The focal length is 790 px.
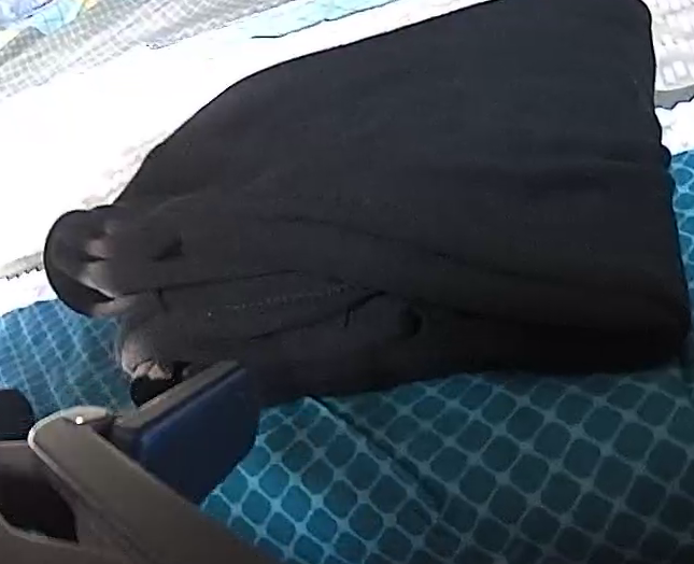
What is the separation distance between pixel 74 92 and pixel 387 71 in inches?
20.84

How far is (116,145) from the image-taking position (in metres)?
0.592

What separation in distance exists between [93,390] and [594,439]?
8.25 inches

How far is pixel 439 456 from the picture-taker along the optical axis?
22.6cm

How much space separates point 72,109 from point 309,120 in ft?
1.592

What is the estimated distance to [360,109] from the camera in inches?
11.59

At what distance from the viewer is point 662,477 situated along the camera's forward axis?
0.646 ft

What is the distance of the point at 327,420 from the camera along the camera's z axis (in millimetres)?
249

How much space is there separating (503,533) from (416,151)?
0.408ft

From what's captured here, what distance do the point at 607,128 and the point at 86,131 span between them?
49.7 cm

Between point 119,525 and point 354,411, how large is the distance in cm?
18.3

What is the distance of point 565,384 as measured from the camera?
22.7cm

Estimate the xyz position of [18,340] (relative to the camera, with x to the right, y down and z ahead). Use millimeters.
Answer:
(-173, 34, 398)

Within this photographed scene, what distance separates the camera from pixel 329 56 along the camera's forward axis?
33.2 cm

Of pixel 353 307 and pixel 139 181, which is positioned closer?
pixel 353 307

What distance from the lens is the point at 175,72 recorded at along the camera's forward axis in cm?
67.2

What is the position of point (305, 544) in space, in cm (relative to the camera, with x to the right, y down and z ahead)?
(-1.4, 7.5, 22.3)

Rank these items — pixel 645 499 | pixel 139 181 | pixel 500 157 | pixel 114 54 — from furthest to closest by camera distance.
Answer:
pixel 114 54
pixel 139 181
pixel 500 157
pixel 645 499

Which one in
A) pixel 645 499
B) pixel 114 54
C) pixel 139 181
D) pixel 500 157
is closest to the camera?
pixel 645 499

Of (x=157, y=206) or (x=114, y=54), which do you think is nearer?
(x=157, y=206)

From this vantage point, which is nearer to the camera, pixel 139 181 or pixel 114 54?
pixel 139 181

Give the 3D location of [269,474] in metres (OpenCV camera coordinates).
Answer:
(-0.025, 0.059, 0.244)

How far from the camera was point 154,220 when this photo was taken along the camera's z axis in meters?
0.265
